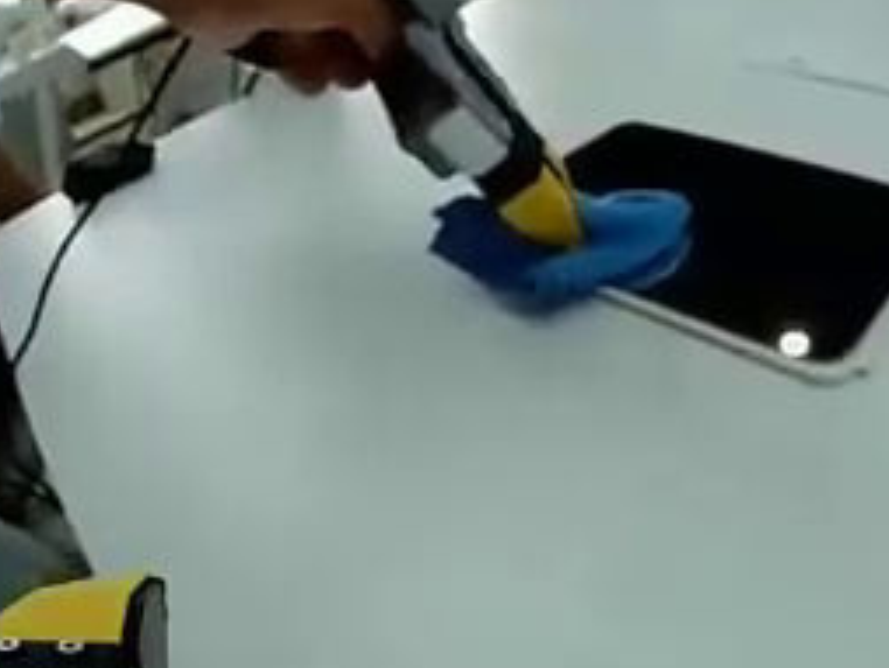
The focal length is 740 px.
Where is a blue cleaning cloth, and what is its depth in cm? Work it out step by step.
Pixel: (635, 229)
Edge pixels: (439, 258), (687, 247)
Span in the image = √((687 − 439)² + (258 − 247)²) = 248 px
Physical span ≈ 12.0 cm
Distance from the camera = focal length × physical span ÷ span in the image = 740 × 12.0 ÷ 248 = 35.8 cm
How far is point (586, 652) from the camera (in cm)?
19.6
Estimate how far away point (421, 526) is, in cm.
24.7
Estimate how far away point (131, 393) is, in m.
0.34
